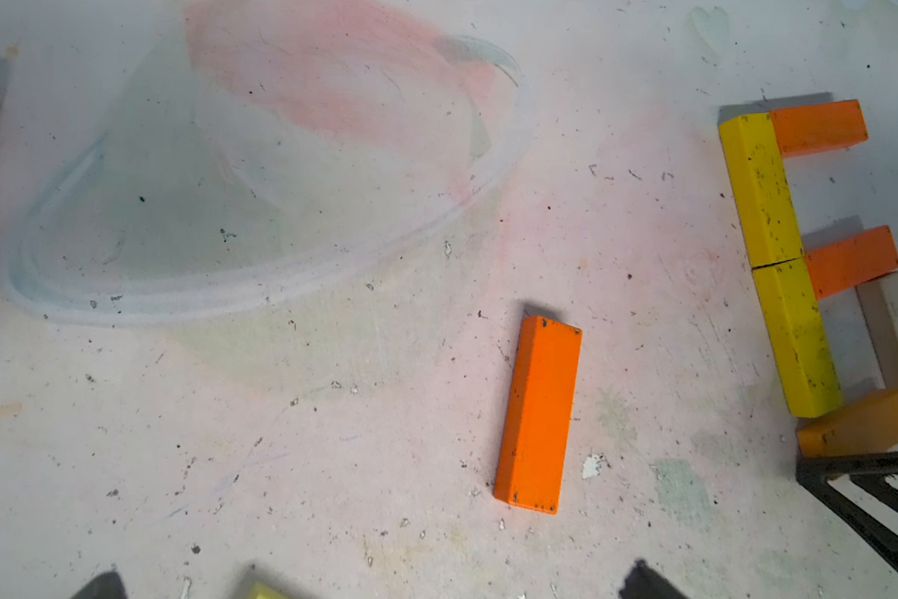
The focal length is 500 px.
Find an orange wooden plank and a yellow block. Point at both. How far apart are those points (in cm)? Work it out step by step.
Orange wooden plank: at (860, 256), depth ≈ 32.9 cm
Yellow block: at (750, 138), depth ≈ 31.3 cm
Gap across the image ≈ 10.7 cm
Depth gap = 32.9 − 31.3 = 1.6 cm
Straight-line distance = √(gap across the image² + depth gap²) = √(10.7² + 1.6²) = 10.8 cm
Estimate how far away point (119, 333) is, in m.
0.216
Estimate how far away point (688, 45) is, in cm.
32.8
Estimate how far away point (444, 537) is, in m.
0.245
